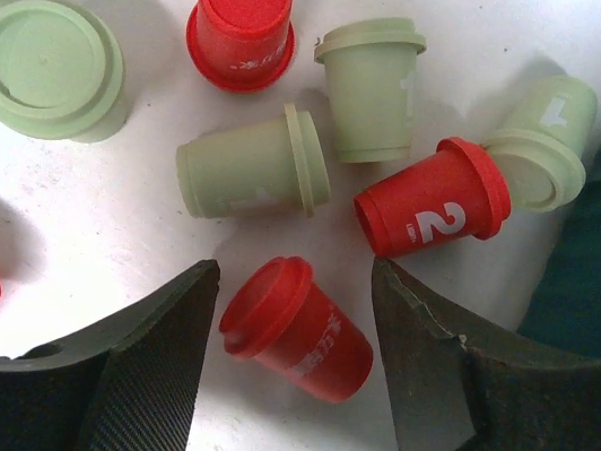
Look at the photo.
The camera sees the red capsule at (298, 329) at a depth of 119 millimetres.
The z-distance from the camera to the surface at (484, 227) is 142 millimetres.
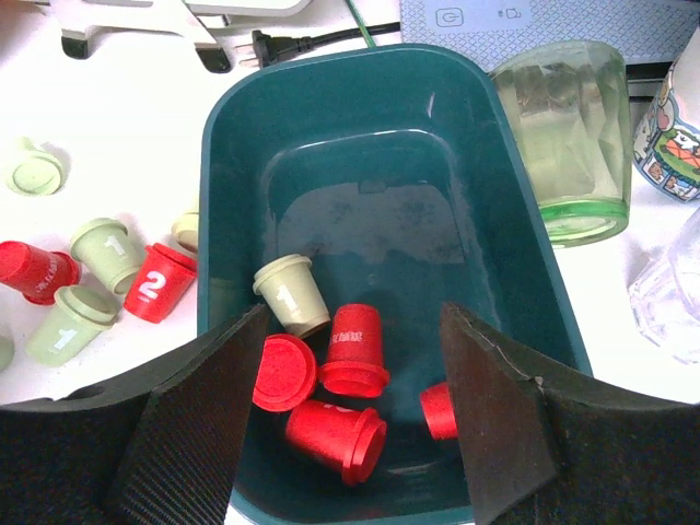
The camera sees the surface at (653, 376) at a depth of 231 millimetres.
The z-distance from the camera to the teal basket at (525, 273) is 214 millimetres.
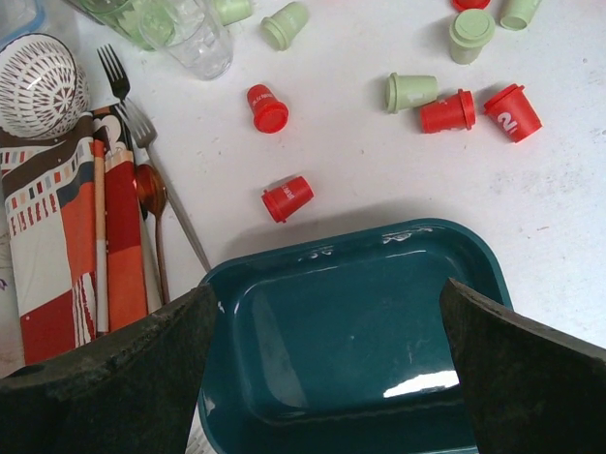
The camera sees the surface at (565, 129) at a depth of 327 millimetres.
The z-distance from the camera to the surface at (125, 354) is 80 millimetres.
